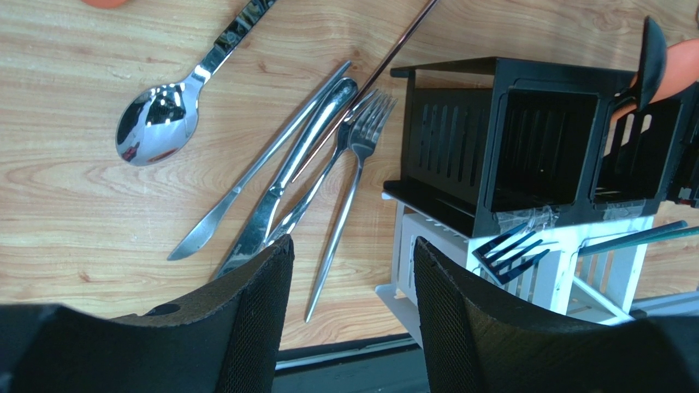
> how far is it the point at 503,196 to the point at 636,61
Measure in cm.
32.3 cm.
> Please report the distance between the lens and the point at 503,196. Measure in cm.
25.5 cm.
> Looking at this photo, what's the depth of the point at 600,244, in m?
0.268 m.
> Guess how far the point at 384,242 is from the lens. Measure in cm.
35.6 cm.
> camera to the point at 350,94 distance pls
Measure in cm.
29.6 cm.
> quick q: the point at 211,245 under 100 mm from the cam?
Nope.
